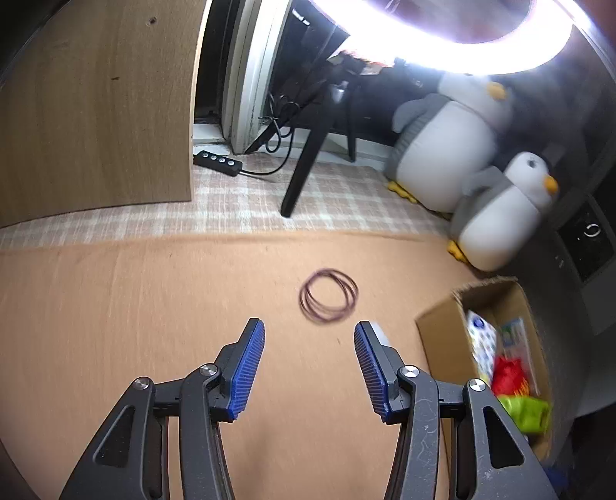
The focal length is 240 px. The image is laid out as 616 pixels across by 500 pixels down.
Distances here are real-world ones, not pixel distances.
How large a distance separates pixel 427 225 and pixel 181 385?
371 mm

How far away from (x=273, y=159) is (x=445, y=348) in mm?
312

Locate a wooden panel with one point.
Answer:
[96, 108]

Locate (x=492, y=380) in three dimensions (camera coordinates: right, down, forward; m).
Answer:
(0.212, 0.137, 0.190)

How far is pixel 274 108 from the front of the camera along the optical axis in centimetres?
25.2

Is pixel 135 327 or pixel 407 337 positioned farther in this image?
pixel 407 337

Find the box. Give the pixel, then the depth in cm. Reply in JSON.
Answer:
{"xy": [443, 339], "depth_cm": 19.0}

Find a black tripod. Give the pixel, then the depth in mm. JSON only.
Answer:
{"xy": [304, 169], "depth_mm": 245}

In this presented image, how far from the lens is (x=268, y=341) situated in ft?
0.61

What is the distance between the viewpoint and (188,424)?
0.05 meters

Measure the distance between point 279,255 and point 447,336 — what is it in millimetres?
180

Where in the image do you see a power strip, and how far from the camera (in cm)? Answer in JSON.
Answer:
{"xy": [218, 164], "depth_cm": 27.4}

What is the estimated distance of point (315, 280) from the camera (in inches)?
8.97

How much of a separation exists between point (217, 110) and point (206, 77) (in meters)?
0.06

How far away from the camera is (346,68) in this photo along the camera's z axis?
18.9cm

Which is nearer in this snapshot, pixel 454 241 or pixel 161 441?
pixel 161 441

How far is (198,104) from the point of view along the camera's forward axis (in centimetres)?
27.2

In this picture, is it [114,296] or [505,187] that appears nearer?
[114,296]

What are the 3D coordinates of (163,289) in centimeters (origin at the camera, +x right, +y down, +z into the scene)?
(-12.9, 2.3, 18.1)

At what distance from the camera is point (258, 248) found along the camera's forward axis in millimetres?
230

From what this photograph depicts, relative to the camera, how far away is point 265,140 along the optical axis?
11.37 inches
